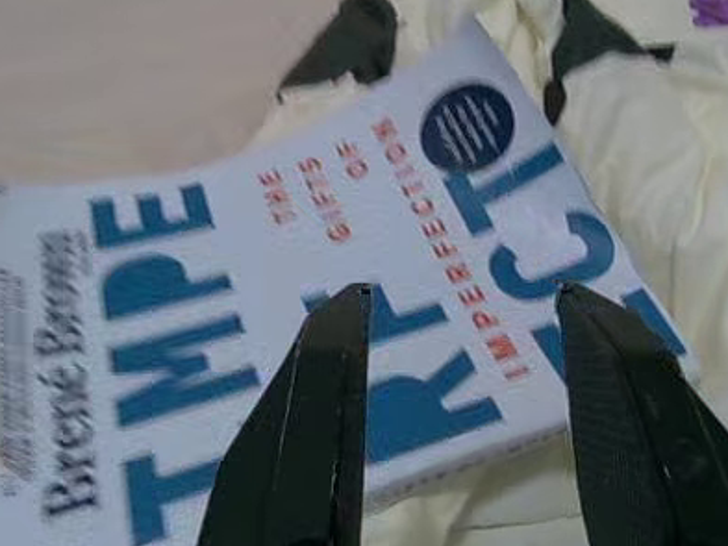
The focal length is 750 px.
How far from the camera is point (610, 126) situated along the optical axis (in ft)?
0.838

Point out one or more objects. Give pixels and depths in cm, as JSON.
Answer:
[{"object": "cover", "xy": [260, 335], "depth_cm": 23.1}]

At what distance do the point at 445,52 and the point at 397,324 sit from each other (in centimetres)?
10.9

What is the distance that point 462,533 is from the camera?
20.7 centimetres

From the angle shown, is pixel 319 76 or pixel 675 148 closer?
pixel 675 148

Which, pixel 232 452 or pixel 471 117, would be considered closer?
pixel 232 452

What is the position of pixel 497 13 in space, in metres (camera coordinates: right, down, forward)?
(0.053, -0.104, 0.291)

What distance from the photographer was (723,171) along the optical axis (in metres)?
0.241

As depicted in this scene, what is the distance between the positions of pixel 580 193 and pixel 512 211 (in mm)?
23

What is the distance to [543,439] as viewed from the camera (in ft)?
0.680

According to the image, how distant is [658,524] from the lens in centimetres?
7.1

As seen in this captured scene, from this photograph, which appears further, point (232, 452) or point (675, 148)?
point (675, 148)

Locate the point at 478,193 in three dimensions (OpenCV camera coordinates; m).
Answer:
(0.040, -0.028, 0.255)

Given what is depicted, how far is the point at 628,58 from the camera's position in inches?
10.79

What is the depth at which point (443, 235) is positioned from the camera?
250mm

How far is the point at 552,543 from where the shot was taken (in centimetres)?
21.5

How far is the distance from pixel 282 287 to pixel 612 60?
0.488ft
